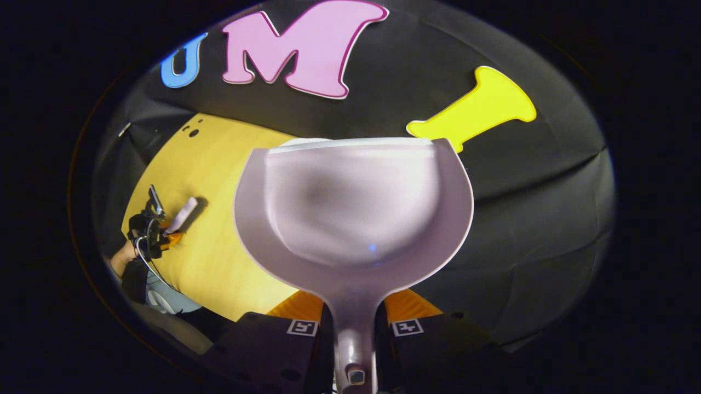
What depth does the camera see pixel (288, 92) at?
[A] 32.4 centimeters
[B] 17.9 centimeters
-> [A] 32.4 centimeters
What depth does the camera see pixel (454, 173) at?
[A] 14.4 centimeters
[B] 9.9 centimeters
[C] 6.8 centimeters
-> [A] 14.4 centimeters
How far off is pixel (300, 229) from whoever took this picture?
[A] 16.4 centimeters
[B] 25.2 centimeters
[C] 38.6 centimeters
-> [A] 16.4 centimeters
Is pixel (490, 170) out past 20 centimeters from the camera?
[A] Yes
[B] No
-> [A] Yes
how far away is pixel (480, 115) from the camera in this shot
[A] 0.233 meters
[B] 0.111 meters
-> [A] 0.233 meters
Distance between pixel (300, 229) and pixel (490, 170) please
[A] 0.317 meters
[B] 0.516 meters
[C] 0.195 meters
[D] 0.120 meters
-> [B] 0.516 meters
